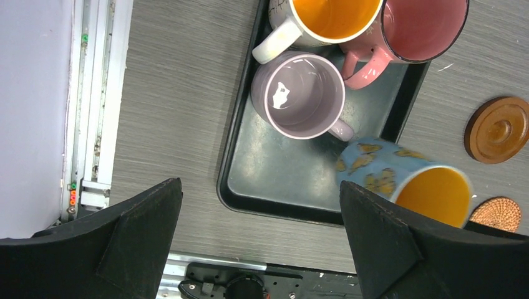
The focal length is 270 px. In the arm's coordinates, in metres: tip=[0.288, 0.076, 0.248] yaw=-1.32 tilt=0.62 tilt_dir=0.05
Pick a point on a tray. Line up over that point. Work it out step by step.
Tray: at (276, 183)
Going straight down, the gripper lands at: (239, 120)
Error right in the image ≈ 0.056 m
Error up in the image ≈ -0.100 m
Image right, in the arm's axes = (cos(yaw), sin(yaw)) = (cos(-1.32), sin(-1.32)) = (0.248, -0.969)
Image up, in the arm's axes = (-sin(yaw), cos(yaw)) = (0.969, 0.248)
Move = error right * image right + error up * image up = 0.056 * (0.248, -0.969) + (-0.100) * (0.969, 0.248) = (-0.083, -0.079) m
New position = tip + move = (0.288, 0.076) + (-0.083, -0.079) = (0.205, -0.003) m
Distance to move = sqrt((-0.083)^2 + (-0.079)^2) = 0.115 m
Lined up already (within 0.02 m)? 0.115 >= 0.02, so no
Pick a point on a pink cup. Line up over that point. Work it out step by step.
Pink cup: at (415, 28)
Going straight down, the gripper lands at: (239, 120)
Error right in the image ≈ 0.202 m
Error up in the image ≈ 0.111 m
Image right, in the arm's axes = (cos(yaw), sin(yaw)) = (cos(-1.32), sin(-1.32)) = (0.248, -0.969)
Image up, in the arm's axes = (-sin(yaw), cos(yaw)) = (0.969, 0.248)
Move = error right * image right + error up * image up = 0.202 * (0.248, -0.969) + 0.111 * (0.969, 0.248) = (0.158, -0.168) m
New position = tip + move = (0.288, 0.076) + (0.158, -0.168) = (0.446, -0.092) m
Distance to move = sqrt(0.158^2 + (-0.168)^2) = 0.231 m
Lined up already (within 0.02 m)? 0.231 >= 0.02, so no
